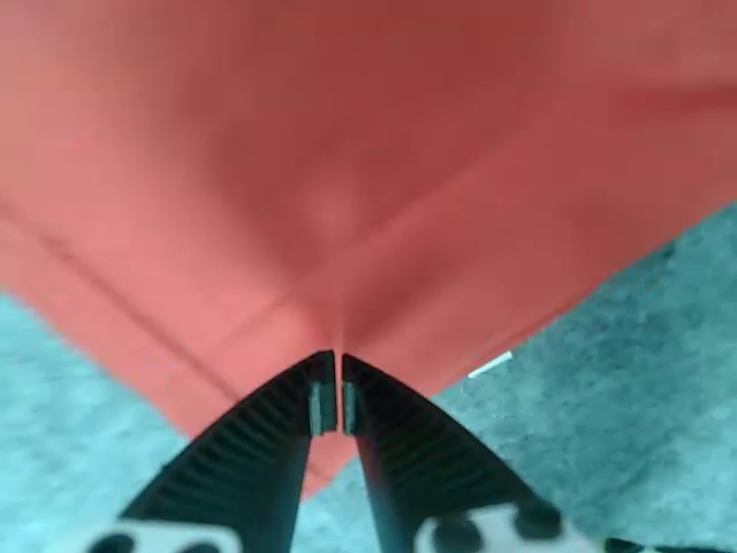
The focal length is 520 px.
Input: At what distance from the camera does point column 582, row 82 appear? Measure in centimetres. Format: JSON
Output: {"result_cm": 12.3}
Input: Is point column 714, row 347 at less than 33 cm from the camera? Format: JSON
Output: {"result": true}
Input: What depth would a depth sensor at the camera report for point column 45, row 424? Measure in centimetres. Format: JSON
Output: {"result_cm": 15.5}
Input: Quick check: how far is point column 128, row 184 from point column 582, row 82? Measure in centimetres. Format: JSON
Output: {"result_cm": 11.2}
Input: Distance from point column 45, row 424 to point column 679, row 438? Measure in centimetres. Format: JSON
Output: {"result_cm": 19.7}
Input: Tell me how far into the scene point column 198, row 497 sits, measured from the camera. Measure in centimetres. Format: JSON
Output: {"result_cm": 8.4}
